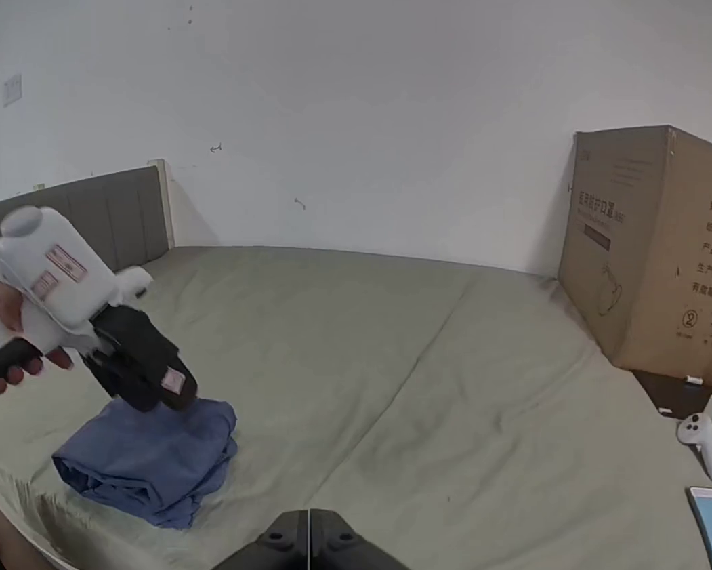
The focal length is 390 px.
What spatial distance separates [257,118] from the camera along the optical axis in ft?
4.290

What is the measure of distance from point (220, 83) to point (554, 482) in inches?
60.34

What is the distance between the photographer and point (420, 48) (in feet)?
3.671

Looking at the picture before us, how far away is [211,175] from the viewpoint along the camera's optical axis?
1.411 metres

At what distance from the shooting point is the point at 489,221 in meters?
1.255

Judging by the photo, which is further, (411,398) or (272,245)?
(272,245)

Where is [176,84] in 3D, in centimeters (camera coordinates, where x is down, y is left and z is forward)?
(-83.0, 67.1, 130.8)

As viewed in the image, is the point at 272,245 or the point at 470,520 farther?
the point at 272,245

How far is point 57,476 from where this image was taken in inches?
13.80

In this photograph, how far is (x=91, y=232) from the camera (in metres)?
1.066

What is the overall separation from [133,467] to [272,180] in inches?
47.71

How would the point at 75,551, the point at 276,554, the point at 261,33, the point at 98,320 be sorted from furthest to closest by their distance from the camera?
the point at 261,33, the point at 75,551, the point at 98,320, the point at 276,554

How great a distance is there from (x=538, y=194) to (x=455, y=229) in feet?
1.009

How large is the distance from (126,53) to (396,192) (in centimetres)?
128.9

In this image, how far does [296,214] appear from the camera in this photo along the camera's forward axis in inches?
54.87

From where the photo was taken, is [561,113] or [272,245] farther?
[272,245]

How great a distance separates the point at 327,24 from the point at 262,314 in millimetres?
1020

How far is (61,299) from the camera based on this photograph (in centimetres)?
23.9

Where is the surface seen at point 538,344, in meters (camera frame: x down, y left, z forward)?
(0.112, -0.390, 0.759)

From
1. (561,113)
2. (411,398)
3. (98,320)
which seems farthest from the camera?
(561,113)

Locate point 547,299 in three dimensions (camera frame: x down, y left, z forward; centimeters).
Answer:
(2.2, -55.0, 103.0)

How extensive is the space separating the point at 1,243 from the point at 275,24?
1.320 meters

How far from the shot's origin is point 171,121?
1365 millimetres
